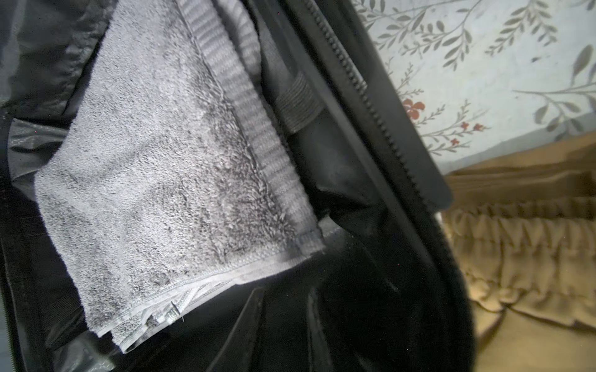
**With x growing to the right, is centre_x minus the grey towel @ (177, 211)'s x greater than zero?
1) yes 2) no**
1

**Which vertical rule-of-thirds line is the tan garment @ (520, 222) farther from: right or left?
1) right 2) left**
2

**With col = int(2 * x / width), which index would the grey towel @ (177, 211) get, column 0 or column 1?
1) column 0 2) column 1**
1

